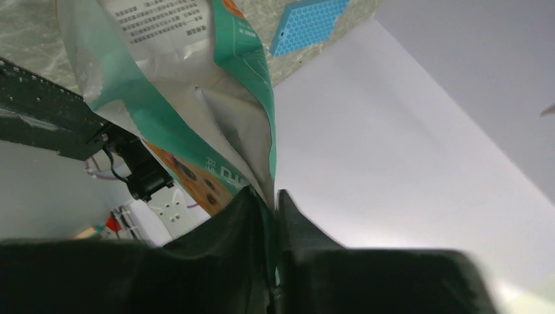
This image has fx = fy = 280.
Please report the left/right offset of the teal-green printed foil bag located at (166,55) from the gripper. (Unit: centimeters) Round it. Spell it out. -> left: seven centimetres
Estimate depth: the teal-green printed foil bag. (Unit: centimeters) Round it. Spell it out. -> twenty centimetres
